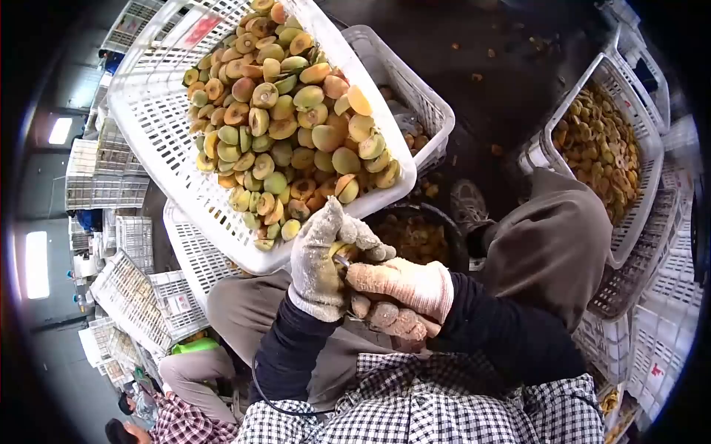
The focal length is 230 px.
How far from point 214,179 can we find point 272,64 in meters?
0.265

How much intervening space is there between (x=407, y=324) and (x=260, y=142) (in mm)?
368

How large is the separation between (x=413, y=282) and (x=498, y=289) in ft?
0.577

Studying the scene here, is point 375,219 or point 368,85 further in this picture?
point 375,219

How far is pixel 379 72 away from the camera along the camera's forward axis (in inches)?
22.10

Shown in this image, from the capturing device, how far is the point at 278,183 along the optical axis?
407mm

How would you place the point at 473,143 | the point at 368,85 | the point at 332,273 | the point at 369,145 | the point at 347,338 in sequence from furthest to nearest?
1. the point at 473,143
2. the point at 347,338
3. the point at 369,145
4. the point at 368,85
5. the point at 332,273

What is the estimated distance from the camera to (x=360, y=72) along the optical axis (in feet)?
0.791

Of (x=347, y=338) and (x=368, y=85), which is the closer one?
(x=368, y=85)

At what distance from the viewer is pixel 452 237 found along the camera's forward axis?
0.479 meters

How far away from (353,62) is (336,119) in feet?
0.395

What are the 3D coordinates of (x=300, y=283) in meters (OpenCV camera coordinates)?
(-0.062, 0.055, 0.219)

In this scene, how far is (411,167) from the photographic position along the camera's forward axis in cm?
32.2

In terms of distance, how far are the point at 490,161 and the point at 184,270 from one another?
105.4 cm

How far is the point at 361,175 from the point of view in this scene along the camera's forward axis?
380 mm

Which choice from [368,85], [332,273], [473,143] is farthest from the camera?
[473,143]

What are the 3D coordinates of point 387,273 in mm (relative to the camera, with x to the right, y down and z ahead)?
(24, 41, 213)

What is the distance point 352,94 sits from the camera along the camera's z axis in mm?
283

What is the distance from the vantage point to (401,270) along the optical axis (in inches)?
8.43

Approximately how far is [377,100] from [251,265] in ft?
1.174

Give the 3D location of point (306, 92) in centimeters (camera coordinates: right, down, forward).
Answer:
(-9.1, -22.2, 31.2)

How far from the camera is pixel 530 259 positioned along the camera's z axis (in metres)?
0.229

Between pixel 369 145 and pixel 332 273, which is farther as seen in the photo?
pixel 369 145
